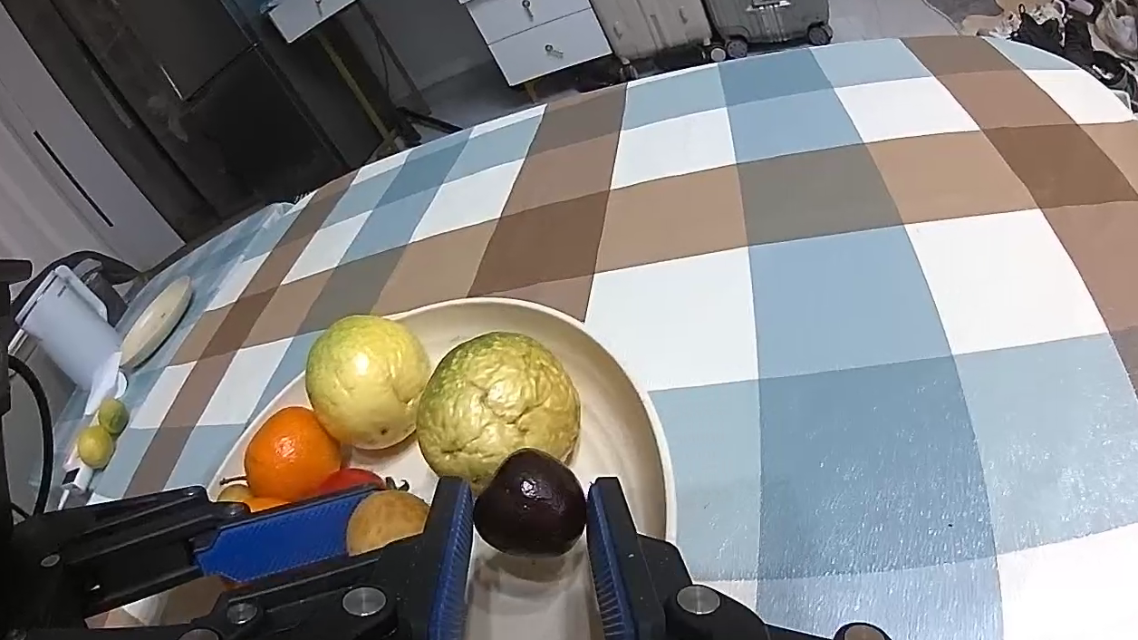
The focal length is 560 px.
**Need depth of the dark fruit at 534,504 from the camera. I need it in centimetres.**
About 12 centimetres from the camera.

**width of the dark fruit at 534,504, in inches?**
It measures about 1 inch.

